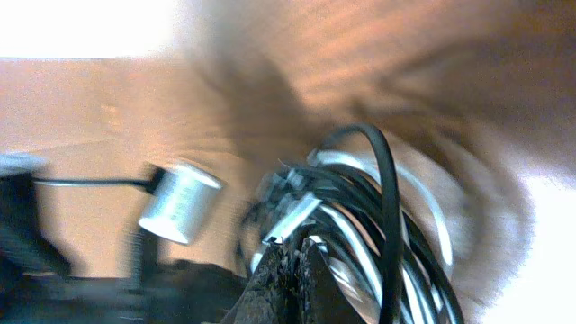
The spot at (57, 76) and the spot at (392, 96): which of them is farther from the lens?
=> the spot at (57, 76)
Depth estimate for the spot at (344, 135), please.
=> 166 millimeters
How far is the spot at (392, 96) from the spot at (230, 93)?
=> 161 millimeters
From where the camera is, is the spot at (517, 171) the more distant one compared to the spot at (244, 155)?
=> nope
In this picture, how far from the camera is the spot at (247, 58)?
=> 230 millimeters
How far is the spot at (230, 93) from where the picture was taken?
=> 261 millimeters
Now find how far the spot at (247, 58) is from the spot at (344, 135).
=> 111 millimeters
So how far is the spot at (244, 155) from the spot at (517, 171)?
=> 200 millimeters
